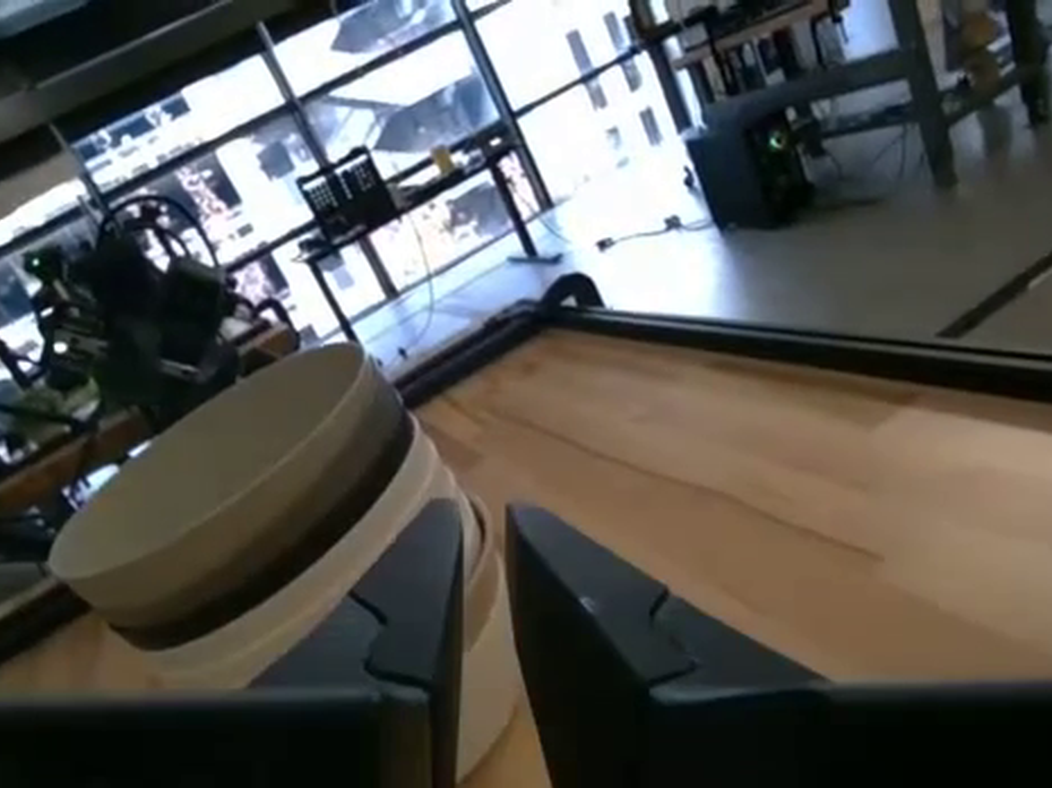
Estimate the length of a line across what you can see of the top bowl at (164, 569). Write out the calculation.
Physical size ≈ 12.8 cm
Opposite edges: (79, 594), (382, 380)
Apparent size = √((382 − 79)² + (594 − 380)²) = 371 px
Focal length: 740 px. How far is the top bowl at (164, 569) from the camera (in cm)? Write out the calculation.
Distance from the camera = focal length × physical size / apparent size = 740 × 12.8 / 371 = 25.5 cm
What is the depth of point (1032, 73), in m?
2.86
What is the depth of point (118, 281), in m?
0.59
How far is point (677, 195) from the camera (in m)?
4.05
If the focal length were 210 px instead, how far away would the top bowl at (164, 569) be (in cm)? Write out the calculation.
Distance from the camera = focal length × physical size / apparent size = 210 × 12.8 / 371 = 7.2 cm
